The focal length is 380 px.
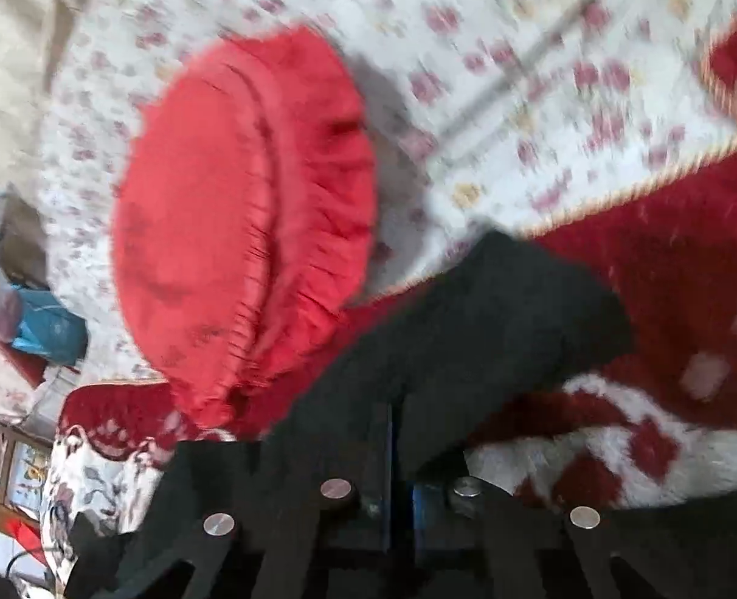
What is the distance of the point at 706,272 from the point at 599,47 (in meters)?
0.204

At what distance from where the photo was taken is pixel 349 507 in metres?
0.076

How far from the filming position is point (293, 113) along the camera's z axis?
23.7 centimetres

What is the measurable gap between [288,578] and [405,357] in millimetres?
113

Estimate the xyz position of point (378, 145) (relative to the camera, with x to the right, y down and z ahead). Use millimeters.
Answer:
(7, -129, 294)

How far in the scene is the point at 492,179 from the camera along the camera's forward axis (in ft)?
0.926

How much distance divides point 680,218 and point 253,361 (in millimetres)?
303

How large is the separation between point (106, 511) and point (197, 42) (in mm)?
681

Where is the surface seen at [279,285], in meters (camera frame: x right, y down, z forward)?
(-0.065, -0.010, 0.268)

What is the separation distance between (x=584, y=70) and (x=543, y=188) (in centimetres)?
10.5

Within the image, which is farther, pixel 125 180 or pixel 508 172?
pixel 125 180

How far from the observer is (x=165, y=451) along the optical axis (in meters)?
0.358

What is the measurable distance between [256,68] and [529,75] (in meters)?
0.207

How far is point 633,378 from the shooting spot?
0.109 meters

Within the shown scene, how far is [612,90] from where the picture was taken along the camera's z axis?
0.207 m

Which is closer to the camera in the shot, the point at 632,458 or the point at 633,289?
the point at 632,458

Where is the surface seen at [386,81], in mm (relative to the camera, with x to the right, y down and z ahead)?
(12, -178, 270)

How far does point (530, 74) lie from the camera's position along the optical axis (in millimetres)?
227

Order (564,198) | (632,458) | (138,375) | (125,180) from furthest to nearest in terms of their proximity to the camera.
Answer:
(138,375) > (125,180) > (564,198) > (632,458)

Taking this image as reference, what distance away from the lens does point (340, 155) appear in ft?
0.816

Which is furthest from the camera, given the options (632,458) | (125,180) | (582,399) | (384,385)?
(125,180)

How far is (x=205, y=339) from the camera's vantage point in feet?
0.977

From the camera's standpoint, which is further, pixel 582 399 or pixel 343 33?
pixel 343 33
